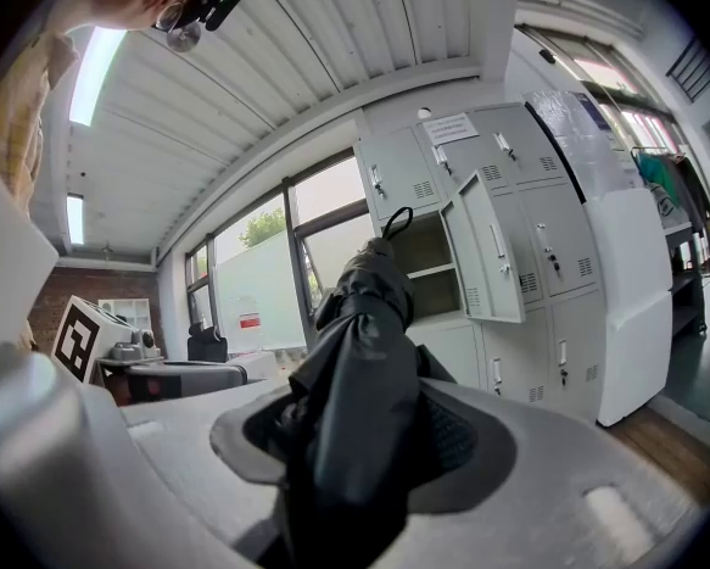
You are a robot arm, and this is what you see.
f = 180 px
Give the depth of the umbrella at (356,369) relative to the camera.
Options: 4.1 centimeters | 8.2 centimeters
8.2 centimeters
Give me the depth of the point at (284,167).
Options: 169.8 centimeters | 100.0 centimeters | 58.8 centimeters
169.8 centimeters
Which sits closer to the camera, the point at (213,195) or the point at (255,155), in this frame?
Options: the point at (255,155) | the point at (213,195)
the point at (255,155)
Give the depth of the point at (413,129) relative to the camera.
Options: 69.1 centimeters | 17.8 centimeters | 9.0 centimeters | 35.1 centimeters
69.1 centimeters
